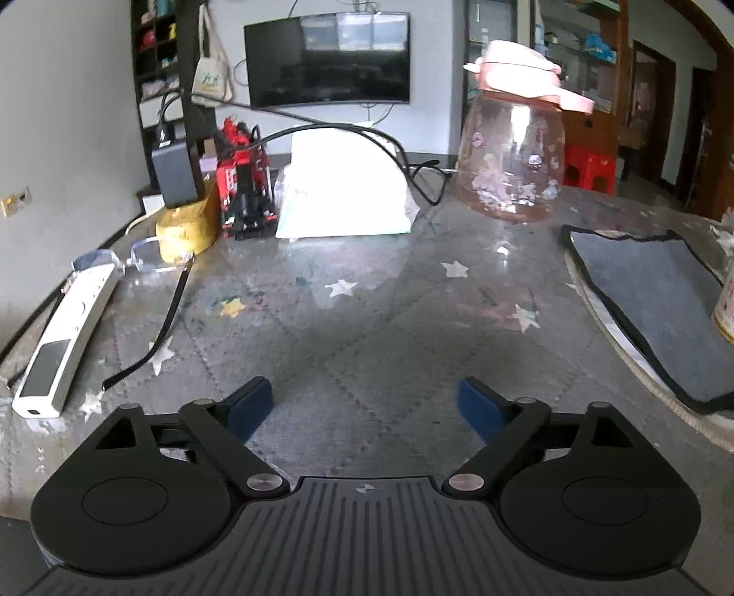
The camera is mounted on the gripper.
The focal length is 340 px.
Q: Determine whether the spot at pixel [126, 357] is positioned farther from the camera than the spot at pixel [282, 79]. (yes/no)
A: no
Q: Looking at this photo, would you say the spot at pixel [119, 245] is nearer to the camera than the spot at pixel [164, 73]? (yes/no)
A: yes
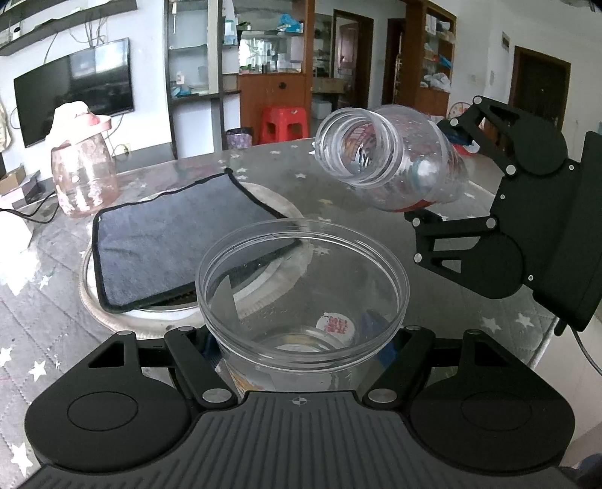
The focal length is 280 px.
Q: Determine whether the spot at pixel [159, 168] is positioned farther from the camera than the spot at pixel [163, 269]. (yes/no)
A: yes
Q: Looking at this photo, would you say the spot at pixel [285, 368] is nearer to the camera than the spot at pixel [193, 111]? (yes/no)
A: yes
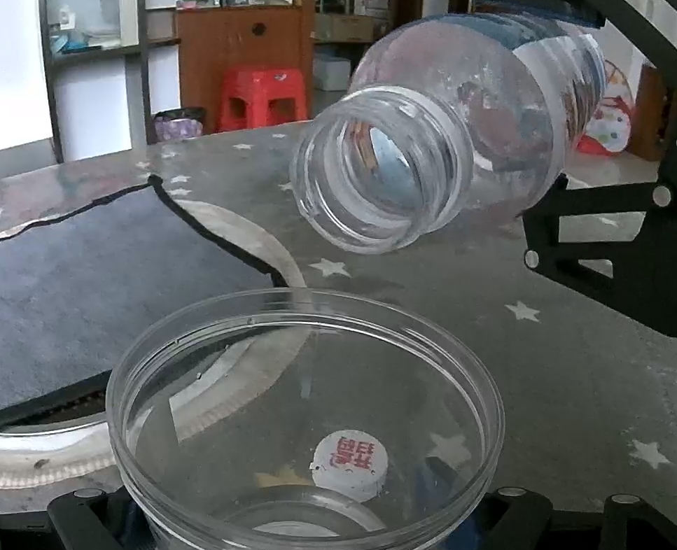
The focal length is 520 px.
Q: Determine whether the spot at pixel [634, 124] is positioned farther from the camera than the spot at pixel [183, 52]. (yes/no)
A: yes
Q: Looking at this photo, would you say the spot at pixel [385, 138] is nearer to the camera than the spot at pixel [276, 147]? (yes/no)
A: yes
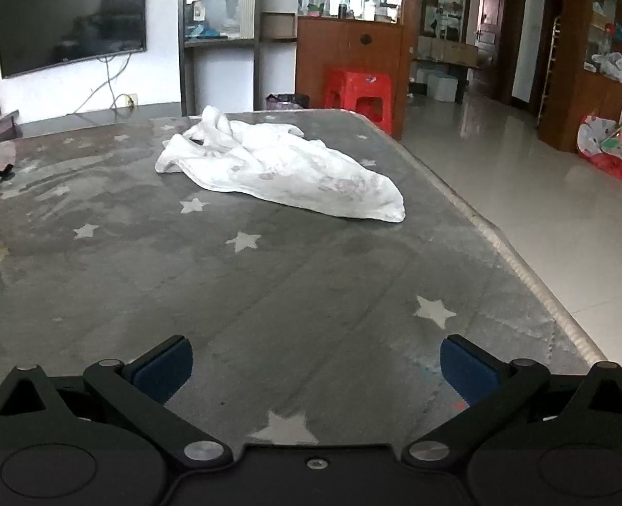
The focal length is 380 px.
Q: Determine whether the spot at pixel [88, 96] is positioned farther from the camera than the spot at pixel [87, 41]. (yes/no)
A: yes
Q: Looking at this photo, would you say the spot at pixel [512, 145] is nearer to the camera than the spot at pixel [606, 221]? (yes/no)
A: no
